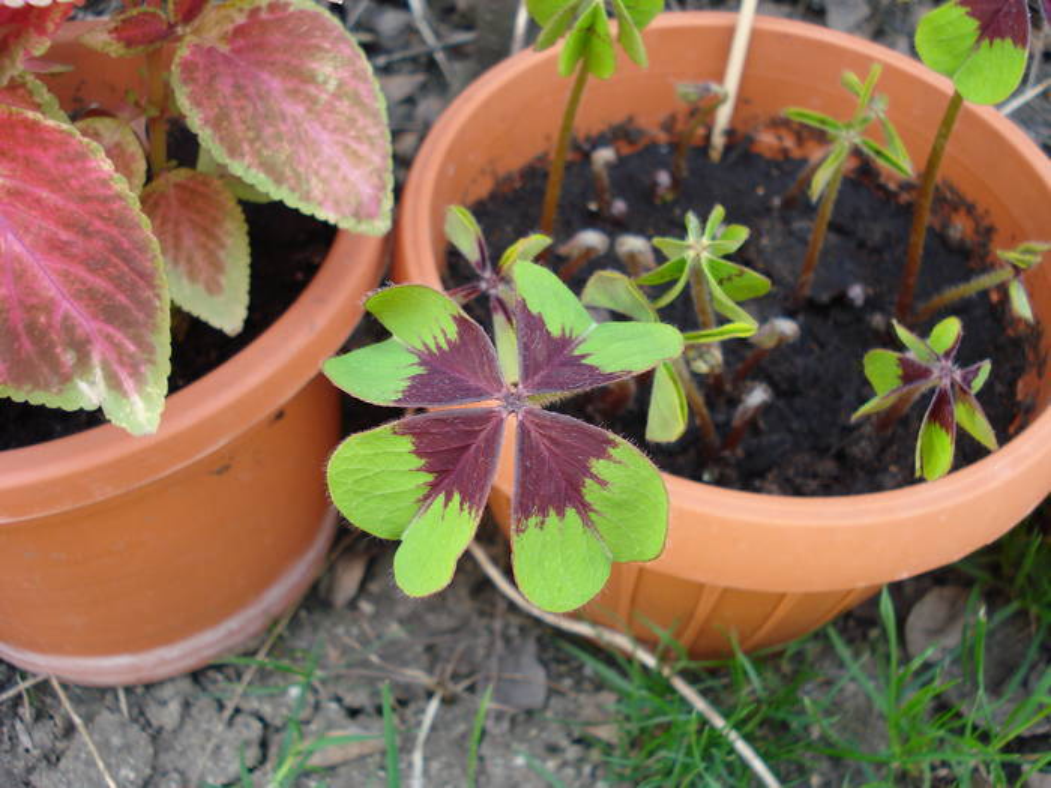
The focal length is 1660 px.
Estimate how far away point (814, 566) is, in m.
0.457
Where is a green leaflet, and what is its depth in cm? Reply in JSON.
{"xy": [586, 550], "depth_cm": 39.5}
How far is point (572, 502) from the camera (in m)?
0.398
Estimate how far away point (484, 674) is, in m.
0.563
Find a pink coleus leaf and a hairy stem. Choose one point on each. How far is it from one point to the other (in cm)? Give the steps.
Pink coleus leaf: pixel (201, 245), depth ≈ 46.3 cm
Hairy stem: pixel (925, 207), depth ≈ 50.3 cm
Difference across the image ≈ 21.2 cm
Depth difference = 50.3 - 46.3 = 4.0 cm
Total distance = √(difference across the image² + depth difference²) = √(21.2² + 4.0²) = 21.6 cm
